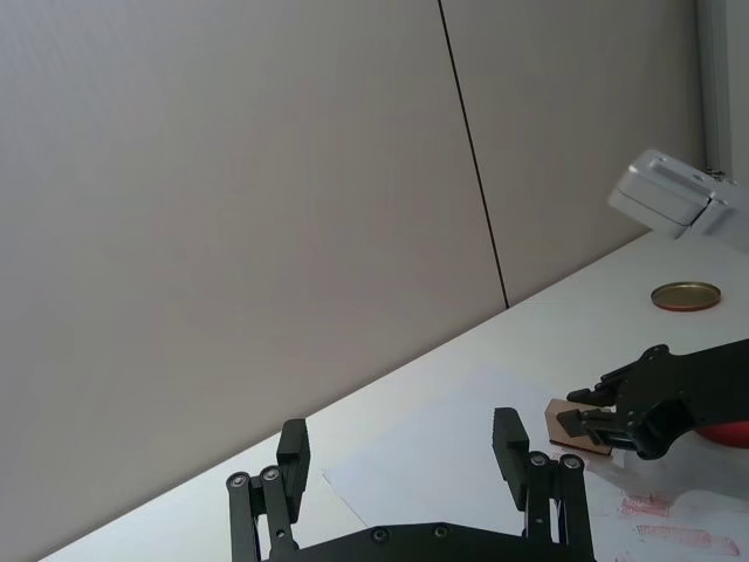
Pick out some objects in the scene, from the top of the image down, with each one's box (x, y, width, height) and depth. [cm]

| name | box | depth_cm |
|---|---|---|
| gold jar lid | [651, 281, 70, 30] | 54.3 |
| white paper sheet | [324, 370, 425, 192] | 31.5 |
| red round object | [696, 422, 53, 26] | 34.7 |

